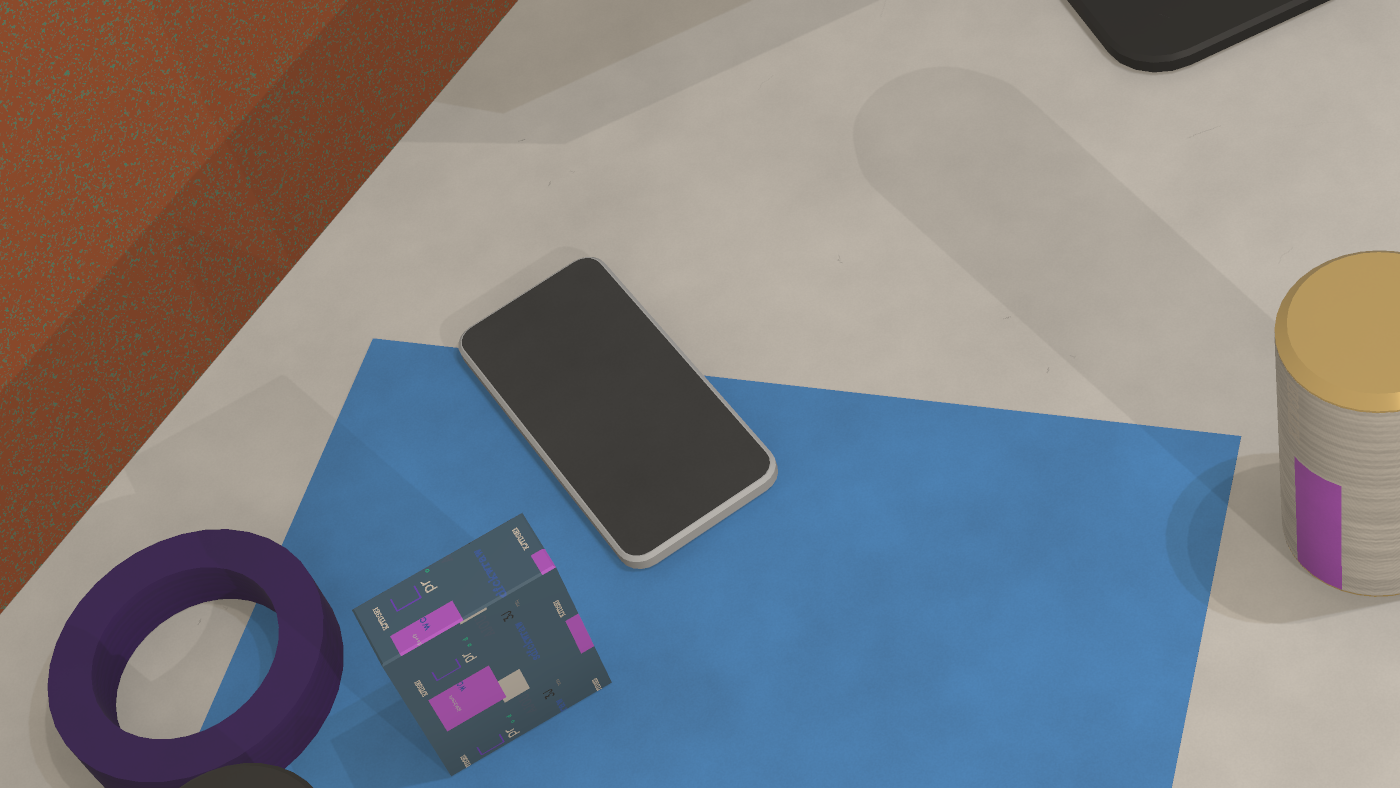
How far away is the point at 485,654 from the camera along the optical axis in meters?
0.861

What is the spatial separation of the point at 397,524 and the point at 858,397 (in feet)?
0.632

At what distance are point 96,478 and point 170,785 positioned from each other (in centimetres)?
35.8

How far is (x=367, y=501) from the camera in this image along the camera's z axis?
98.7 centimetres

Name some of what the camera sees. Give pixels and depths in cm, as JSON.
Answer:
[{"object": "box", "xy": [483, 644], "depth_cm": 85.6}, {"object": "phone", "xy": [617, 412], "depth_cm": 97.7}]

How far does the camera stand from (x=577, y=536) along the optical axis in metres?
0.955

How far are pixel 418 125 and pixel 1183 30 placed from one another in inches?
13.62

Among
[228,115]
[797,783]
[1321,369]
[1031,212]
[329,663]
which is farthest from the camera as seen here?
[228,115]

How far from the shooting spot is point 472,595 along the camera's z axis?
2.775 feet

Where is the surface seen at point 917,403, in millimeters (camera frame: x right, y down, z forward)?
(86, 4, 958)

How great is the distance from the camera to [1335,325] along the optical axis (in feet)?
2.592

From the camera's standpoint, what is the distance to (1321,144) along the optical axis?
3.256 feet

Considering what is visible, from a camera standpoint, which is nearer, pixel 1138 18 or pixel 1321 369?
pixel 1321 369

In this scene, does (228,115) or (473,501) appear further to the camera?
(228,115)

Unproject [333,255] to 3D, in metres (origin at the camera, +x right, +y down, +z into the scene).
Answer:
(-0.163, -0.061, 1.074)

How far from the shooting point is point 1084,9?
3.454ft

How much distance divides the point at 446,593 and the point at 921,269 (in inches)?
10.38

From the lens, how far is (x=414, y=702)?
2.820 ft
